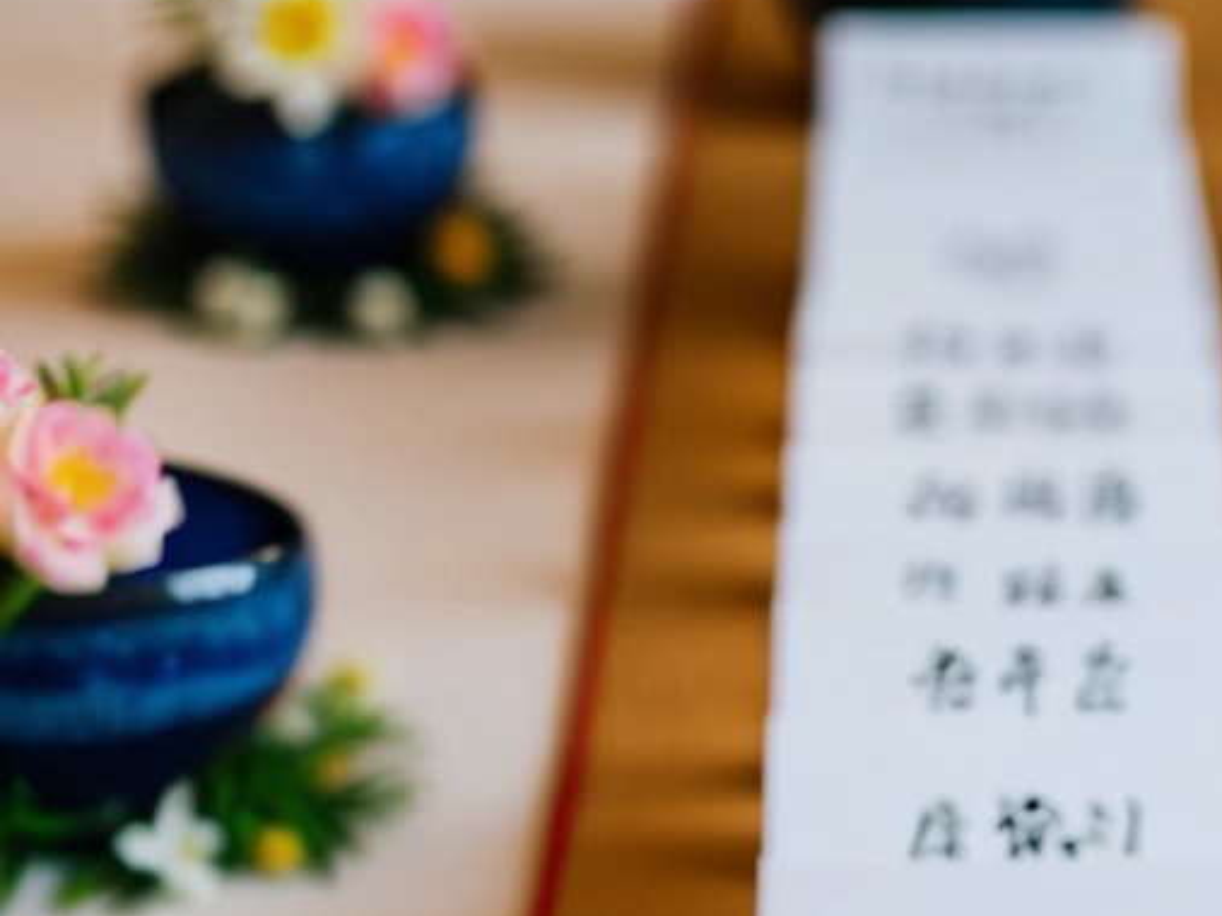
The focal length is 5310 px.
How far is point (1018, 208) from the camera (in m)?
1.24
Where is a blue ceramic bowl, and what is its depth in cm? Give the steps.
Pixel: (302, 174)
Edge pixels: (153, 160), (459, 186)
Size in pixels = √((459 − 153)² + (186 − 160)²) = 307 px
Actual size ≈ 7.3 cm
Distance = focal length × actual size / size in pixels = 5310 × 7.3 / 307 = 126.3 cm
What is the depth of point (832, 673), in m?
0.98
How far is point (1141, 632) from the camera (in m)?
1.00
